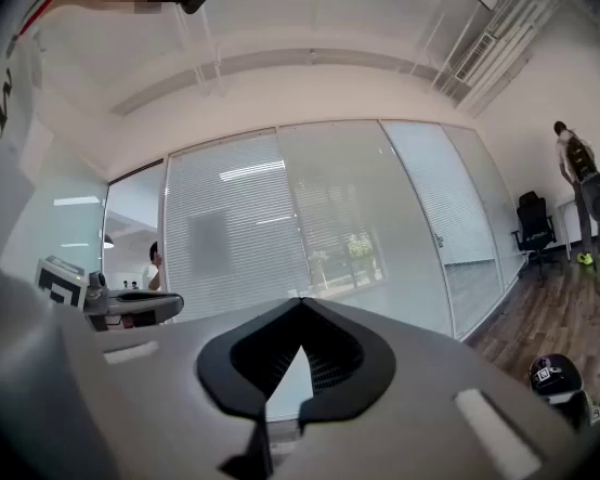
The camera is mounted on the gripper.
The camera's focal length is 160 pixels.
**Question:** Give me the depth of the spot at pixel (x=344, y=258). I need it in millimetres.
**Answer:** 969 millimetres.

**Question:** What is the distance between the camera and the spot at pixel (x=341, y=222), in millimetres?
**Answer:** 999 millimetres.

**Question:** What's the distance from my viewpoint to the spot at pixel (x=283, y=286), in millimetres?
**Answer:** 944 millimetres.

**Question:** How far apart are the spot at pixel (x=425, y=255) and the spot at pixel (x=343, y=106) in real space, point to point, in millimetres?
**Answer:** 1391 millimetres.

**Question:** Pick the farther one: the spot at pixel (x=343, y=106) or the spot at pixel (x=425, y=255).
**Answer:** The spot at pixel (x=343, y=106).

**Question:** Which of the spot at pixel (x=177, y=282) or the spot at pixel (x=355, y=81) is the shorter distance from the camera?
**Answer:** The spot at pixel (x=177, y=282).

